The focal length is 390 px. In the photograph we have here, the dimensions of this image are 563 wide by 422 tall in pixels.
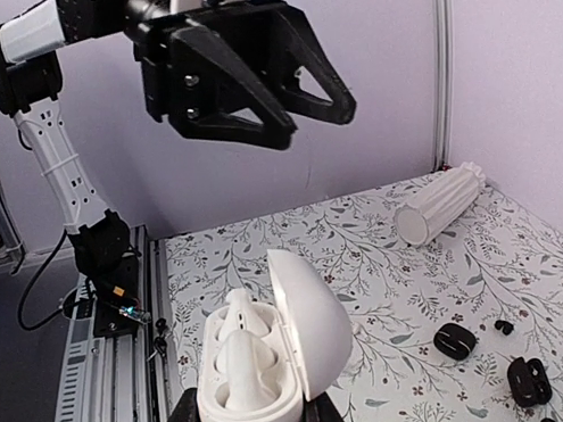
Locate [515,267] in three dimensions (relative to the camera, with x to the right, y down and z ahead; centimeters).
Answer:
(38.8, 9.4, 55.9)

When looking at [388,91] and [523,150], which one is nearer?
[523,150]

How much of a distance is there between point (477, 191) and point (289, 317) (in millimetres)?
726

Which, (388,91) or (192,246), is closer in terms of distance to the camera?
(192,246)

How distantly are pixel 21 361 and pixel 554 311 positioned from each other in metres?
0.799

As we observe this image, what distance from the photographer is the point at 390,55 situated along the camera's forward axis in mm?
785

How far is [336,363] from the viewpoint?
84 mm

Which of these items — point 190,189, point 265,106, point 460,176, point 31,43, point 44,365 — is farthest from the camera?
point 190,189

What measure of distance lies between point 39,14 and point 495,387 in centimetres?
65.5

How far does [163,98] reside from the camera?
208 mm

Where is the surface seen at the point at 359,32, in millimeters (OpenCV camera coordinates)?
(168, -369, 741)

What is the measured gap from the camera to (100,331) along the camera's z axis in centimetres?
51.7

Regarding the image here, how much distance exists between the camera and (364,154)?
2.893 ft

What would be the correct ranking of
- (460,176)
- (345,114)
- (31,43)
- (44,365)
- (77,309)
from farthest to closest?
(460,176)
(77,309)
(44,365)
(31,43)
(345,114)

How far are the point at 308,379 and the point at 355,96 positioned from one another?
0.796 meters

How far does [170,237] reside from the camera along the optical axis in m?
0.827

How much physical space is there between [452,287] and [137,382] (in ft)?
1.534

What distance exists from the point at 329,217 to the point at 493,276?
0.329m

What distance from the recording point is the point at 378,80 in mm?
805

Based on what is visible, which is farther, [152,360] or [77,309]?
[77,309]

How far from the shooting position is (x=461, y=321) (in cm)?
48.4

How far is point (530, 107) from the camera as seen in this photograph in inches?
24.66

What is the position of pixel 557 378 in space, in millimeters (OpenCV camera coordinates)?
(348, 207, 371)
